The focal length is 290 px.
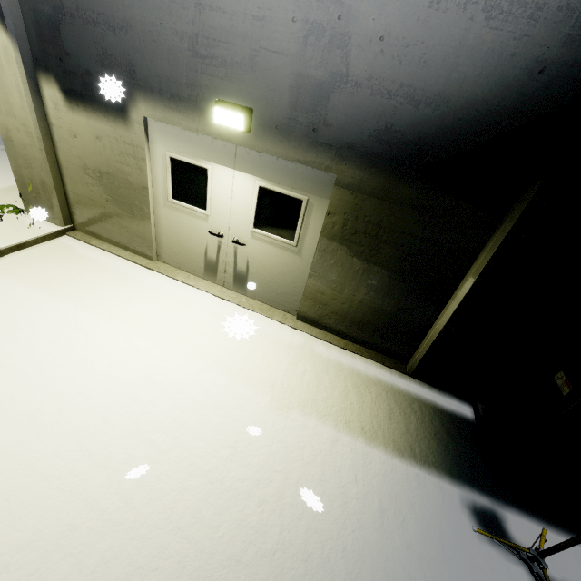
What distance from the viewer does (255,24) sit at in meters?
3.25

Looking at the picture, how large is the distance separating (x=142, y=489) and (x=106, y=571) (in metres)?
0.57

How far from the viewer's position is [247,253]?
492 centimetres

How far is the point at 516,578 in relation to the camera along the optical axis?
2777 mm

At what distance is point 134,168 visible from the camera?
4762 millimetres

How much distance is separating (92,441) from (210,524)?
57.5 inches

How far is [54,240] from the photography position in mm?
5656

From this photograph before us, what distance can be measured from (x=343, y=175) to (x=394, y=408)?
3237 mm

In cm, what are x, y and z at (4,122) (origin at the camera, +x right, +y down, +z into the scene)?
(-487, -287, 496)

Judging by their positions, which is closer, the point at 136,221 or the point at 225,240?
the point at 225,240

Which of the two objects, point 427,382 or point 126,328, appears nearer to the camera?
point 126,328

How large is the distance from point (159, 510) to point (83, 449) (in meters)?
1.01

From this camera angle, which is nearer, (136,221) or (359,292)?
(359,292)

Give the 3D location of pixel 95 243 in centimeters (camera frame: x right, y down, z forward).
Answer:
(-387, -93, 577)

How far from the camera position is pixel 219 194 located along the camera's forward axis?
455cm

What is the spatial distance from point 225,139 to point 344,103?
1.66m

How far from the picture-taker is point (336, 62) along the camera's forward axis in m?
3.17

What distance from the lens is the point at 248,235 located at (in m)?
4.73

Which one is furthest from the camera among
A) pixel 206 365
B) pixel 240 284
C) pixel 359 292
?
pixel 240 284

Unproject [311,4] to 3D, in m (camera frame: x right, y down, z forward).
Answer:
(0.22, -2.96, 3.01)

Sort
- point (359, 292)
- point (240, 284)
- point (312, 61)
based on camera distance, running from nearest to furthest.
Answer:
point (312, 61)
point (359, 292)
point (240, 284)

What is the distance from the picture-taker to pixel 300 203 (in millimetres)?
4191

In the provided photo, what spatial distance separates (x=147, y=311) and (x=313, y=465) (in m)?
3.30
